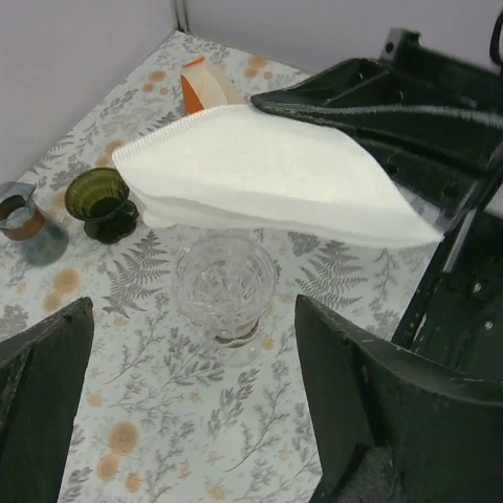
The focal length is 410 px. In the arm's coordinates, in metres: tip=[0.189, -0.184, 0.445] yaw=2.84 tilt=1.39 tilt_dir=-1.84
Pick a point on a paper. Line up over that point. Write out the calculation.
Paper: at (235, 167)
Going straight down, the gripper lands at: (243, 437)
Error right in the picture ≈ 0.018 m
Error up in the picture ≈ 0.077 m
Picture right, in the arm's axes = (cos(yaw), sin(yaw)) = (cos(2.84), sin(2.84)) = (-0.955, 0.297)
Picture up, in the arm's axes = (-sin(yaw), cos(yaw)) = (-0.297, -0.955)
Move = error right × picture right + error up × picture up = 0.018 × (-0.955, 0.297) + 0.077 × (-0.297, -0.955) = (-0.040, -0.068) m
New position = tip + move = (0.189, -0.184) + (-0.040, -0.068) = (0.149, -0.252) m
Length of the move = √((-0.040)² + (-0.068)²) = 0.079 m
Lined up already (within 0.02 m)? 0.079 ≥ 0.02, so no
